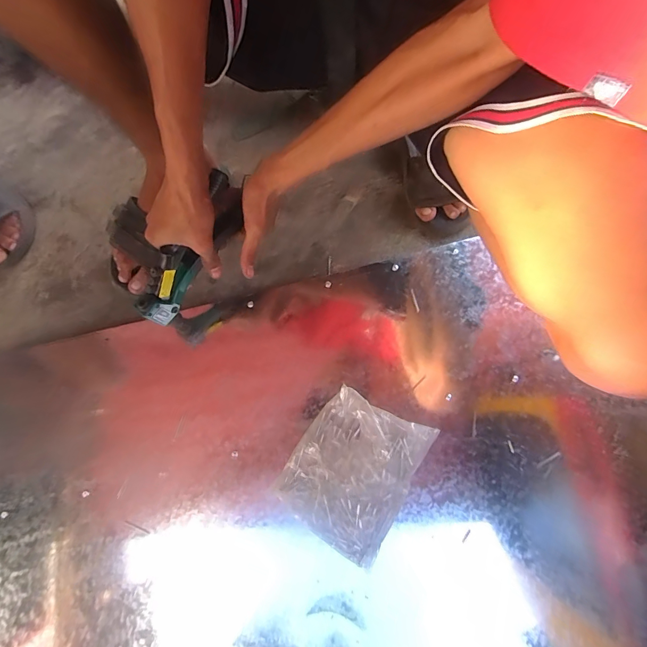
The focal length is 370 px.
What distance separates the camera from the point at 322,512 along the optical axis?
18.59 inches

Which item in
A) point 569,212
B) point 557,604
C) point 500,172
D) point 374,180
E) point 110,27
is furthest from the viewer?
point 374,180

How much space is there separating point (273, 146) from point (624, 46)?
0.534 meters

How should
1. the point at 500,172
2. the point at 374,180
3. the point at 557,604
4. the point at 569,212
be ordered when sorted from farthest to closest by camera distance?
1. the point at 374,180
2. the point at 557,604
3. the point at 500,172
4. the point at 569,212

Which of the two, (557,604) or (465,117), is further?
(557,604)

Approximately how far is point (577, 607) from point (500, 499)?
0.140m

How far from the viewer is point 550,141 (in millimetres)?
286

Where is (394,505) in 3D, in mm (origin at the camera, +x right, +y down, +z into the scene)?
(89, 228, 470)

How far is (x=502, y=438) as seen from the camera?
493 millimetres

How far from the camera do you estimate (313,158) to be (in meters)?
0.397

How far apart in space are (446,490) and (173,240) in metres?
0.454

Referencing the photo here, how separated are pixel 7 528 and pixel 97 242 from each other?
1.373 ft

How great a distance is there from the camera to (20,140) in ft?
2.096

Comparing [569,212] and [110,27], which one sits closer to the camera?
[569,212]

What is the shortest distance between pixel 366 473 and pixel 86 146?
2.319 feet

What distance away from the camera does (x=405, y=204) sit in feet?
2.040

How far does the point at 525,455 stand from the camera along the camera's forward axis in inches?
19.21

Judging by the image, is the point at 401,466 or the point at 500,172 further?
the point at 401,466

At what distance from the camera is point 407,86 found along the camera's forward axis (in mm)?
328

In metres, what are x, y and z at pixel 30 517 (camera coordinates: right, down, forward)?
(-0.371, 0.245, 0.474)

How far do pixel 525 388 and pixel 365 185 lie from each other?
0.400m

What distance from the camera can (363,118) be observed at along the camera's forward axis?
358mm

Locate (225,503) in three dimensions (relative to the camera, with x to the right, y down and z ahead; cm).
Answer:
(-12.6, 23.0, 47.9)
